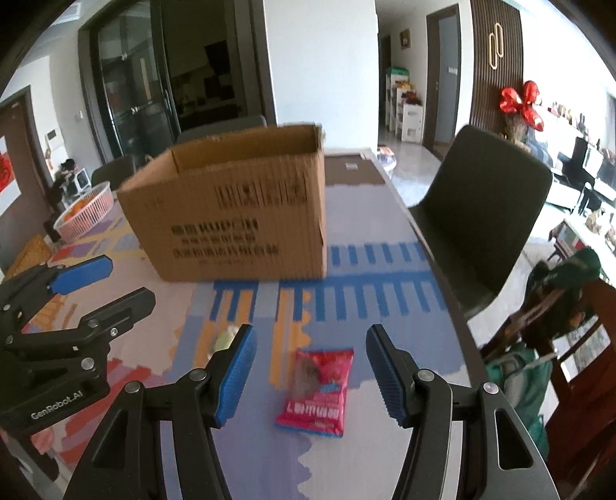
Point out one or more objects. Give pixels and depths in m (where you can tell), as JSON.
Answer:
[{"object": "pale green wrapped candy", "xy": [225, 339]}, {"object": "open cardboard box", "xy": [231, 215], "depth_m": 0.212}, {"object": "red snack packet", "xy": [318, 389], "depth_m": 0.178}]

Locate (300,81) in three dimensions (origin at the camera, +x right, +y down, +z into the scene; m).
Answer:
(-0.064, -1.013, 1.024)

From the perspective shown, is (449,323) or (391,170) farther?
(391,170)

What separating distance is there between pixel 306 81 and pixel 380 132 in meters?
2.856

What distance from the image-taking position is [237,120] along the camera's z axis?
685 millimetres

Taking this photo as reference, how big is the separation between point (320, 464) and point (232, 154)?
0.379 meters

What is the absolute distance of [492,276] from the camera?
0.486 m

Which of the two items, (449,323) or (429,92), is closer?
(449,323)

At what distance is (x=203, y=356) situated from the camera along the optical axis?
0.218 metres

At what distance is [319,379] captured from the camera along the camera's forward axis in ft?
0.605

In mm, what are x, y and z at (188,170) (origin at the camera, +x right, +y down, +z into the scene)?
(-193, -148, 315)

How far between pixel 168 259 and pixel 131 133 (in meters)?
1.917

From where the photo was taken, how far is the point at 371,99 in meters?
1.083

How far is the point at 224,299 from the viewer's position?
0.271 metres

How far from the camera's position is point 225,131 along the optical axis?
2.286ft

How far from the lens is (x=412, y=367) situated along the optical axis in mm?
78

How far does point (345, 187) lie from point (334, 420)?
0.403 meters

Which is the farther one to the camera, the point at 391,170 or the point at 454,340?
the point at 391,170
